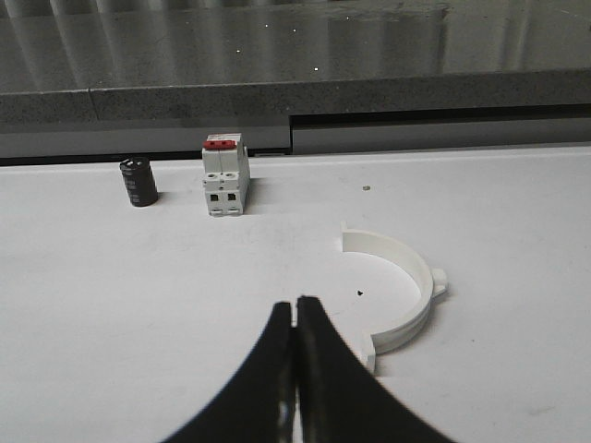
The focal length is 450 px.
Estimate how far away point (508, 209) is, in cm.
44.7
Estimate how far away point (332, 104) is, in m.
0.52
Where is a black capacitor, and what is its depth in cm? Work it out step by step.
Position in the image: (138, 179)
Opposite edges: (133, 158), (145, 205)
Size in the image = √((145 - 133)² + (205 - 158)²) = 49 px
Actual size ≈ 5.1 cm
Distance from the camera = focal length · actual size / size in the image = 450 · 5.1 / 49 = 46.8 cm
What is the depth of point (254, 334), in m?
0.33
